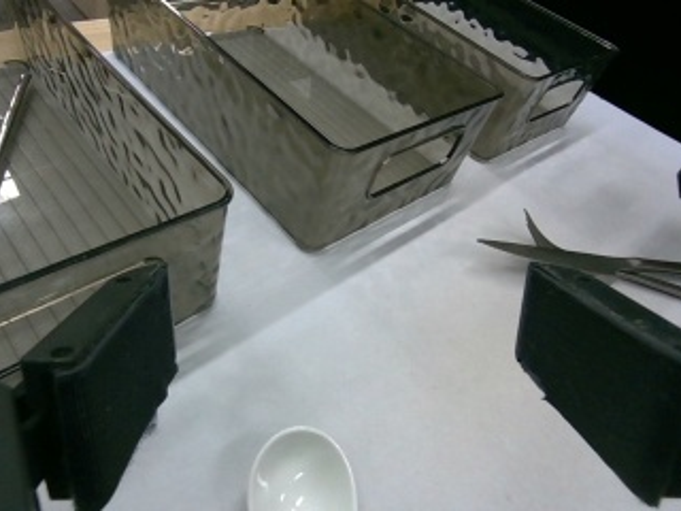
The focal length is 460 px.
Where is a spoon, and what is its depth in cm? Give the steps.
Position in the image: (303, 484)
Edge pixels: (252, 468), (350, 468)
Span in pixels = 350 - 252 = 98 px
Physical span ≈ 3.9 cm
Distance = focal length * physical span / span in pixels = 460 * 3.9 / 98 = 18.3 cm
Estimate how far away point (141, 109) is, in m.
0.216
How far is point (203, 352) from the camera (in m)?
0.221
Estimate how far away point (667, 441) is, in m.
0.065
